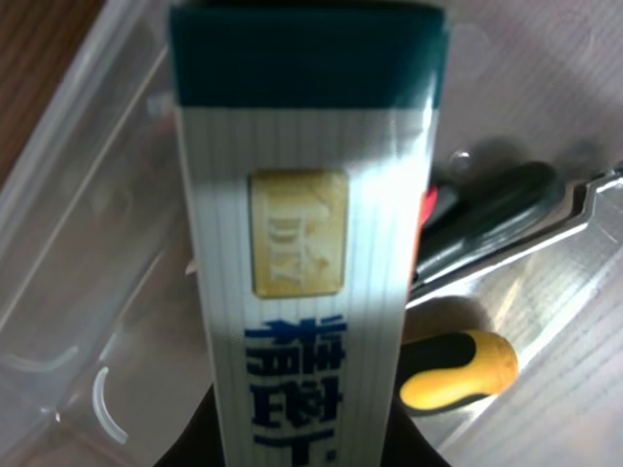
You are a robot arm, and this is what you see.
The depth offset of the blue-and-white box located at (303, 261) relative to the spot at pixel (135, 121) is -123 mm.
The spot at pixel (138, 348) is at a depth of 196 mm.
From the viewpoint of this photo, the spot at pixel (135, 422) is 205 mm away.
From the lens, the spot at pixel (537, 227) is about 175 mm away.
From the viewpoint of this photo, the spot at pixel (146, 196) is 181 mm away.
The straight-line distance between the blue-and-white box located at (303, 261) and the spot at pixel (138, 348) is 172 mm.
